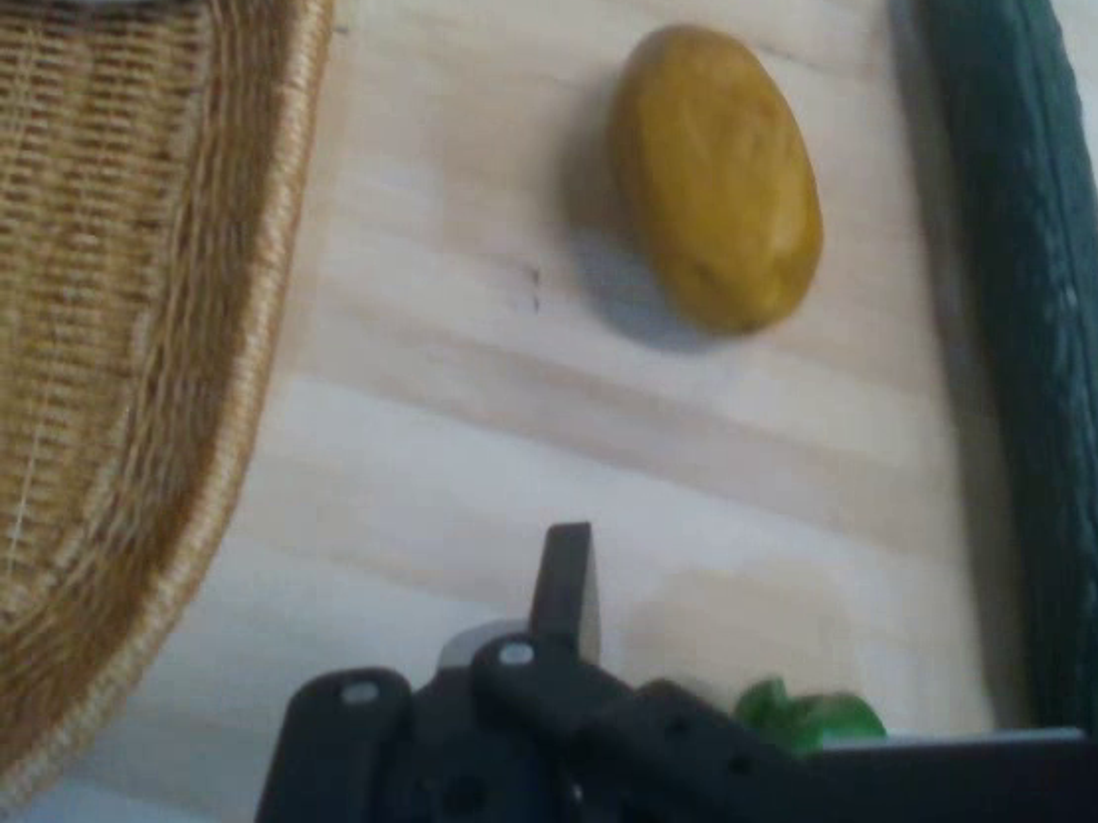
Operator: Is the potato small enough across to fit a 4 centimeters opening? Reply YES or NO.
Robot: NO.
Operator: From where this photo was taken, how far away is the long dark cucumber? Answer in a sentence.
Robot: I'd say 34.9 centimeters.
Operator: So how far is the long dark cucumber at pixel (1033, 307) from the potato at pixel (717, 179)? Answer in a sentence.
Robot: The distance is about 10.3 centimeters.
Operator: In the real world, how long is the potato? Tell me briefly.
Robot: About 9.0 centimeters, I think.
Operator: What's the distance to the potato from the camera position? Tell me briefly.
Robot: Approximately 32.2 centimeters.
